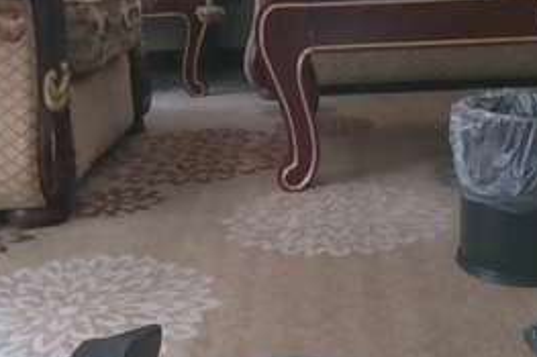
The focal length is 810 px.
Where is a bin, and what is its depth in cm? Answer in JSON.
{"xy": [523, 145], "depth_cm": 117.2}
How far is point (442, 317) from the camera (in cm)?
114.5
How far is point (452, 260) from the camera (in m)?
1.353
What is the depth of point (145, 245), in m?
1.486
